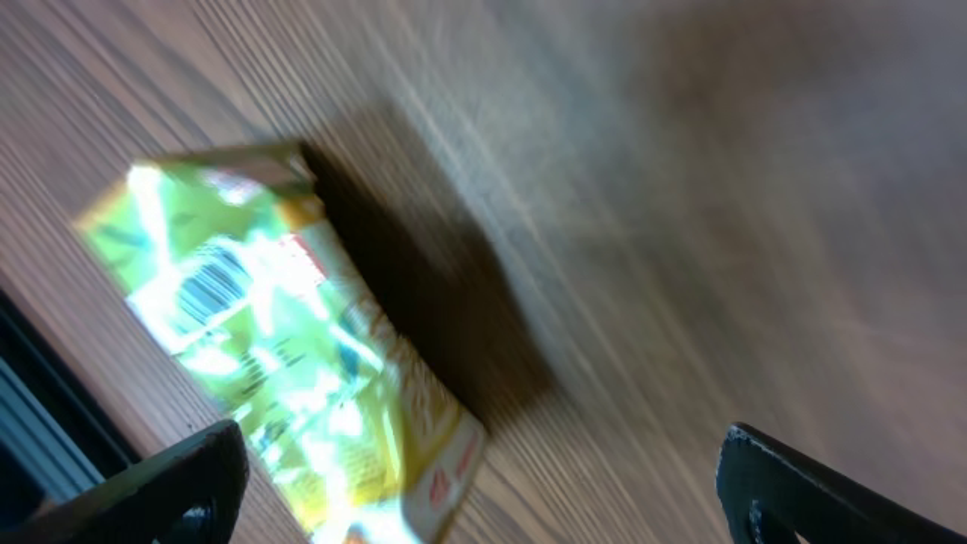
To nudge the barcode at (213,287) with the gripper, which way should the gripper head, left or right, from the camera's view? -> left
Would a gripper starting at the left edge of the image have less or more risk of hitting the barcode than one at the right edge? -> more
